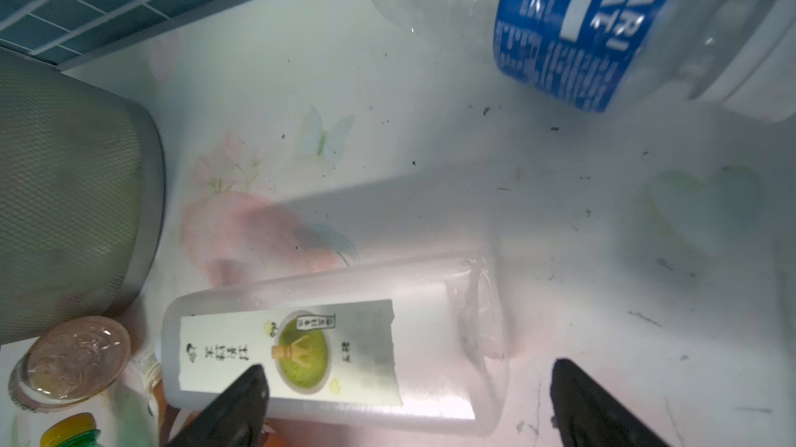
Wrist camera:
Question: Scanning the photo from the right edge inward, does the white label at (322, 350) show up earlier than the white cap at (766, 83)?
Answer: no

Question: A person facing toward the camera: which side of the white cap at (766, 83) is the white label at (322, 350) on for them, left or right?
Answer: right

